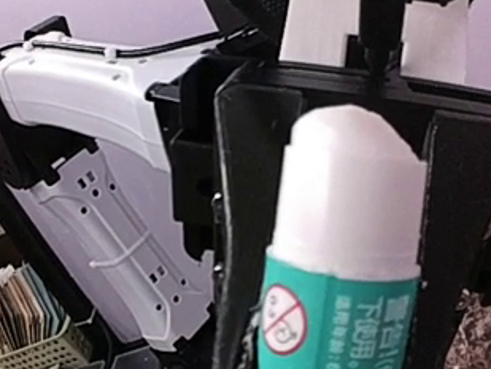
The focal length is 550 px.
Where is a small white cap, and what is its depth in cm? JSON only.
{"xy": [353, 178], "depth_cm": 7.3}
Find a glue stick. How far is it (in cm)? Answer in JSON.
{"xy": [344, 269], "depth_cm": 7.2}
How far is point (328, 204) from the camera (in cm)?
7.4
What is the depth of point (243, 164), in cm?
11.0
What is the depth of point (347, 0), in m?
0.13
